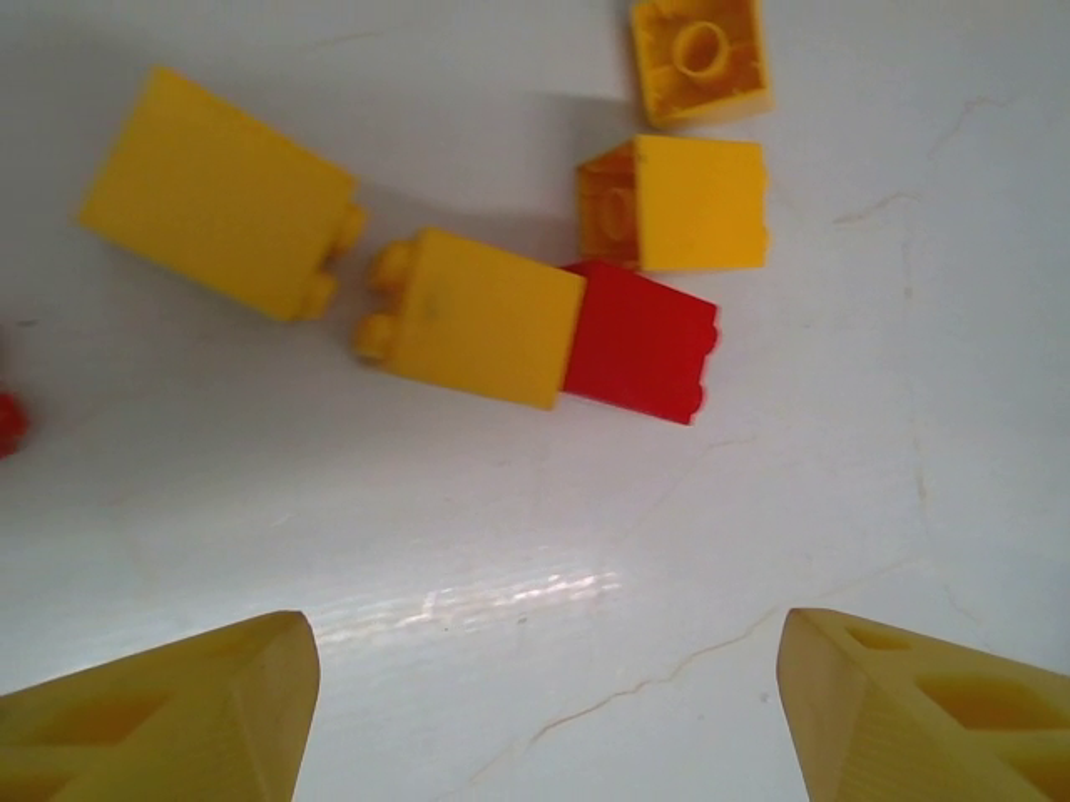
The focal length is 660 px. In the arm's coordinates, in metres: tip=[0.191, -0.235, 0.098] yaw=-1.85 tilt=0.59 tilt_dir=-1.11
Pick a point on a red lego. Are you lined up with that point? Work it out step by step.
Red lego: pixel (641, 343)
Spot straight below the gripper: (400, 519)
Gap right in the picture ≈ 0.051 m
Gap up in the picture ≈ 0.045 m
Picture right, in the arm's axes = (cos(yaw), sin(yaw)) = (cos(-1.85), sin(-1.85)) = (-0.276, -0.961)
Picture up, in the arm's axes = (-sin(yaw), cos(yaw)) = (0.961, -0.276)
Move = gap right * picture right + gap up * picture up = 0.051 * (-0.276, -0.961) + 0.045 * (0.961, -0.276) = (0.029, -0.061) m
Target = tip + move = (0.191, -0.235) + (0.029, -0.061) = (0.220, -0.296) m
Length of the move = sqrt(0.029^2 + (-0.061)^2) = 0.068 m
Lined up (within 0.02 m)? 0.068 >= 0.02, so no
